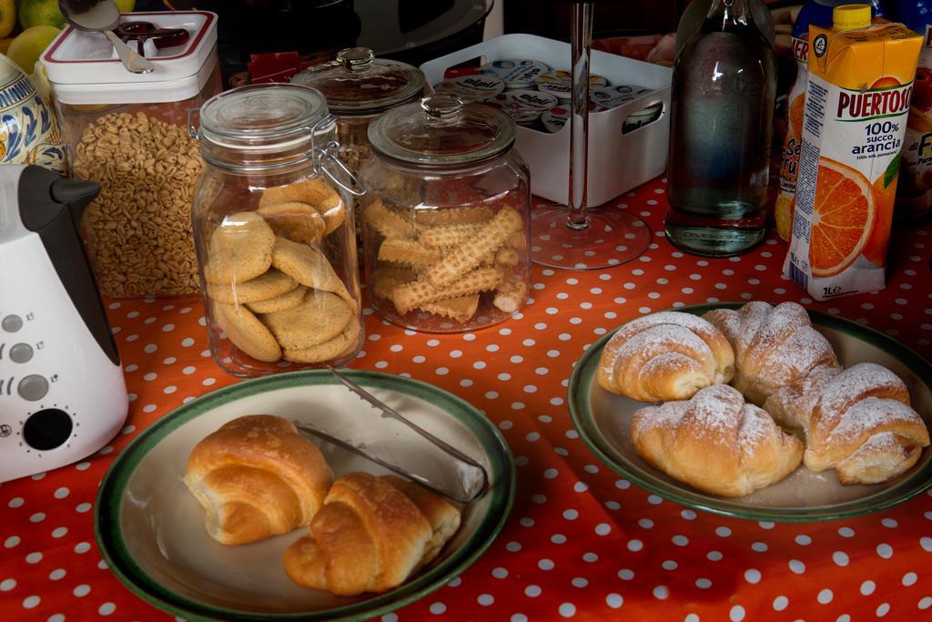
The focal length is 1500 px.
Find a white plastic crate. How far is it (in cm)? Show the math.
Pixel: (605, 126)
Opposite edges: (458, 51), (664, 167)
Apparent size = √((664 - 458)² + (167 - 51)²) = 236 px
Physical size ≈ 20.5 cm
Depth = focal length · physical size / apparent size = 1500 · 20.5 / 236 = 130.3 cm
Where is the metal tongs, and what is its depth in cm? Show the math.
Pixel: (414, 427)
Opposite edges: (295, 422), (484, 491)
Apparent size = √((484 - 295)² + (491 - 422)²) = 201 px
Physical size ≈ 13.0 cm
Depth = focal length · physical size / apparent size = 1500 · 13.0 / 201 = 97.0 cm
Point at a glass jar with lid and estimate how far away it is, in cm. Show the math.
Pixel: (276, 232)
Opposite edges: (262, 84), (287, 366)
Apparent size = √((287 - 262)² + (366 - 84)²) = 283 px
Physical size ≈ 19.7 cm
Depth = focal length · physical size / apparent size = 1500 · 19.7 / 283 = 104.4 cm
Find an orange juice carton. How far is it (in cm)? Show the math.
Pixel: (851, 153)
Opposite edges: (828, 299), (867, 7)
Apparent size = √((867 - 828)² + (299 - 7)²) = 295 px
Physical size ≈ 21.2 cm
Depth = focal length · physical size / apparent size = 1500 · 21.2 / 295 = 107.8 cm
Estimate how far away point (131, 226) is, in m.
1.123
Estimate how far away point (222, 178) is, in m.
1.040
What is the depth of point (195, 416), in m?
1.000
